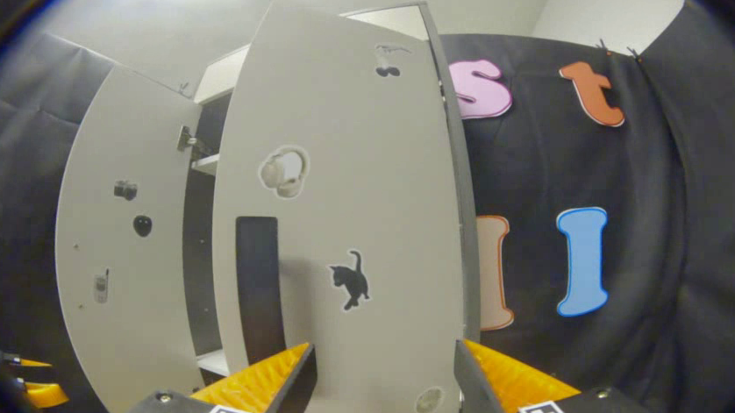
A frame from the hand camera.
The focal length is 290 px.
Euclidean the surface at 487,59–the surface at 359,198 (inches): 31
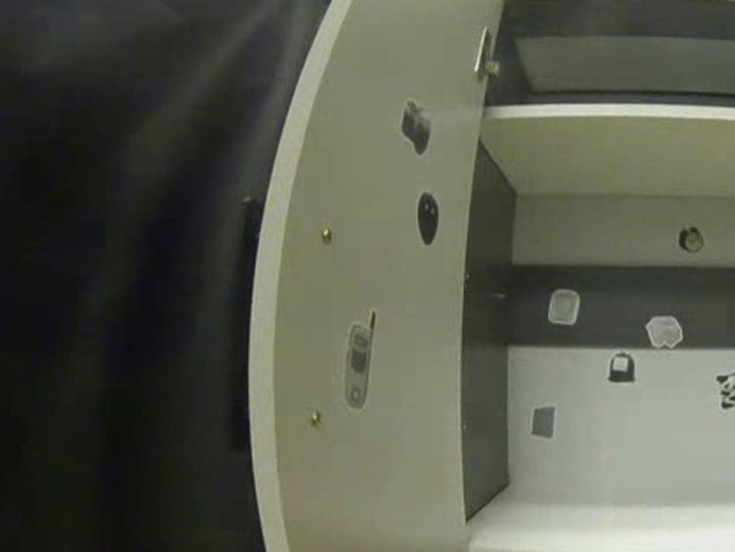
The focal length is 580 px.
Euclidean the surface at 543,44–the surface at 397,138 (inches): 16
